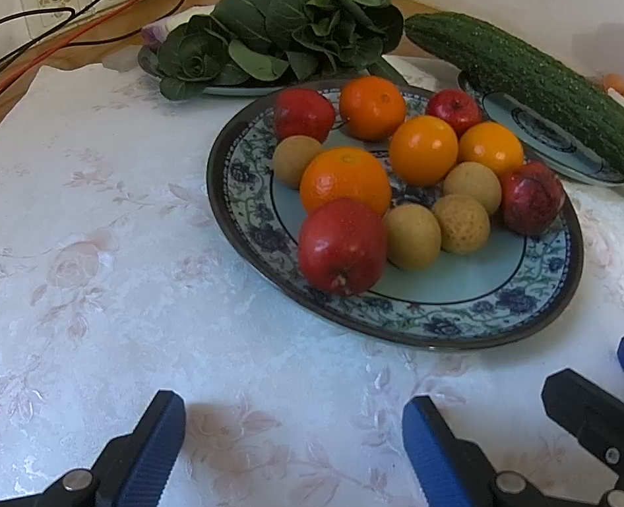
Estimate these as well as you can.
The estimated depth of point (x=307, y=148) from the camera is 169 millimetres.
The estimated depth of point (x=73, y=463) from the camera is 99 millimetres.
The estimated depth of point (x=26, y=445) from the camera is 99 millimetres.
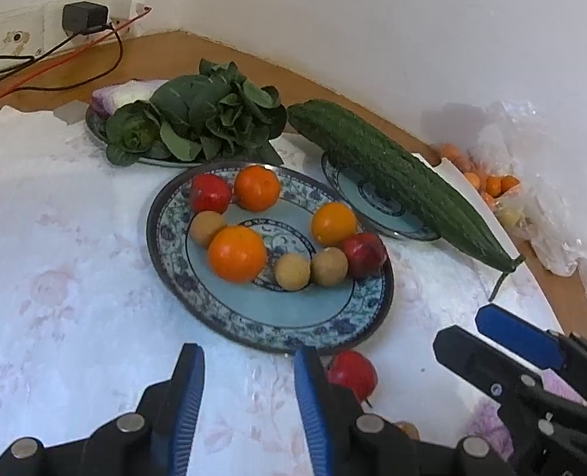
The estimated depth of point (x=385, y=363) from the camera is 222 millimetres.
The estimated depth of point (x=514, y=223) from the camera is 457 millimetres.
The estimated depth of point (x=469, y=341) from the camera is 134 millimetres.
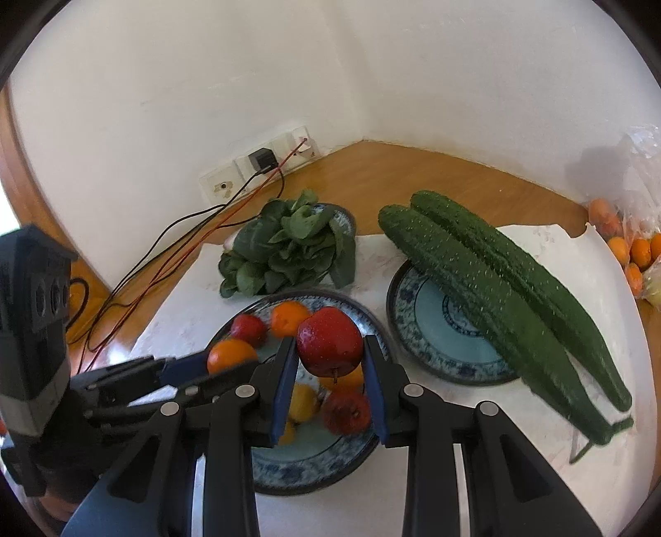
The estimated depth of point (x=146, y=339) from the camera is 282 millimetres.
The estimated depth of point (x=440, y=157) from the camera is 418 millimetres.
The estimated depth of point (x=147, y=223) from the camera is 438 millimetres.
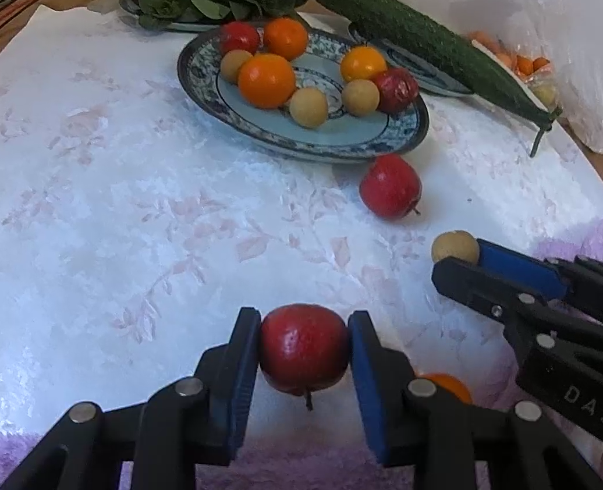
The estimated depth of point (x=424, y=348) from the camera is 149 millimetres.
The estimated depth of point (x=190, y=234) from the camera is 152 millimetres.
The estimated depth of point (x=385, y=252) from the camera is 174 millimetres.
